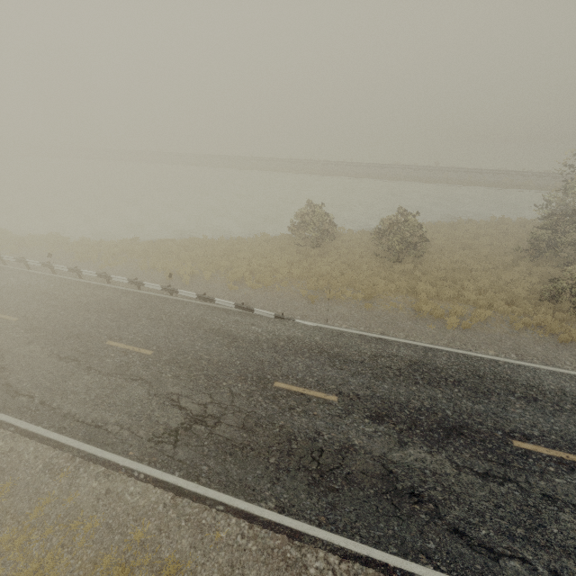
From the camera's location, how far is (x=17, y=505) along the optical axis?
7.57m

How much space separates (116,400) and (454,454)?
10.7m

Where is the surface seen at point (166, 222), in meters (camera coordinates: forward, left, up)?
(25.02, 10.51, 5.67)

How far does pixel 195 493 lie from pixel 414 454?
6.13 meters

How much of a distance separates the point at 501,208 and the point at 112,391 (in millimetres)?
32338

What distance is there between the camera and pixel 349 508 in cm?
726

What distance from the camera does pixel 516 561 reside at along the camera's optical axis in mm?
6406

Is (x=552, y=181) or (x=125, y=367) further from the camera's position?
(x=552, y=181)

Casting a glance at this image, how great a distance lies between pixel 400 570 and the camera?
637 centimetres

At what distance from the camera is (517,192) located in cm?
3056

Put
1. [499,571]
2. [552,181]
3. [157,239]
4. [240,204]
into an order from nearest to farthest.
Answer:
[499,571] → [157,239] → [240,204] → [552,181]

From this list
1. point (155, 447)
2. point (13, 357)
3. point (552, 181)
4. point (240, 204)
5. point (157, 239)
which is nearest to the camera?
point (155, 447)

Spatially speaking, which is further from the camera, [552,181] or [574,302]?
[552,181]

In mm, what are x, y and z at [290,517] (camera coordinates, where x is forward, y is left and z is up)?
(7141, -56, -5701)

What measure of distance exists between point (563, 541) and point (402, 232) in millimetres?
13331

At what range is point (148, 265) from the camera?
17969mm

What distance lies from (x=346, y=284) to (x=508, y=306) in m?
7.57

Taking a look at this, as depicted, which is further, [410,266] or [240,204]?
[240,204]

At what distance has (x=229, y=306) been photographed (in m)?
13.8

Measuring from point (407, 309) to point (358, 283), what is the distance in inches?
119

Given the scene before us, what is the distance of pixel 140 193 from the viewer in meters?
33.1
